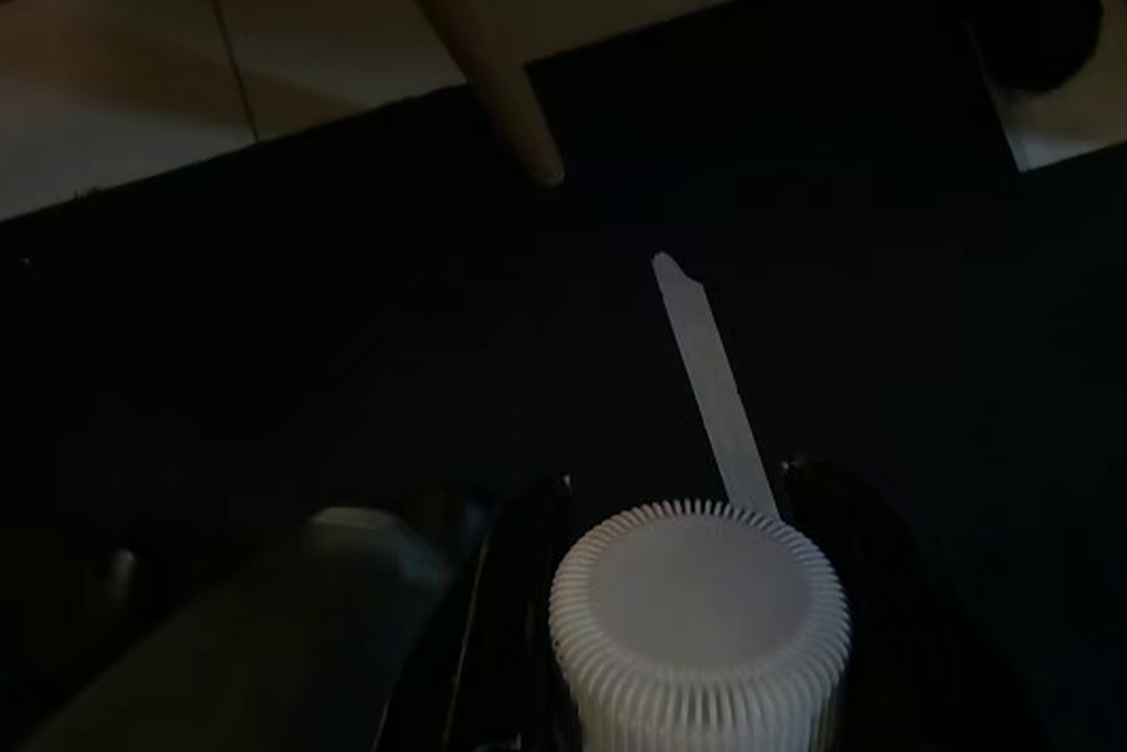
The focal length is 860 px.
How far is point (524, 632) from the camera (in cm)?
7.6
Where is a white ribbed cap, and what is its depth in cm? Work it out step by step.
Pixel: (698, 613)
Endpoints: (560, 661), (844, 661)
Apparent span = 844 - 560 = 284 px
True span: about 2.3 cm
Distance = focal length * true span / apparent span = 860 * 2.3 / 284 = 7.0 cm
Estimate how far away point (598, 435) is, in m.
0.631
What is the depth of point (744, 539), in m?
0.079
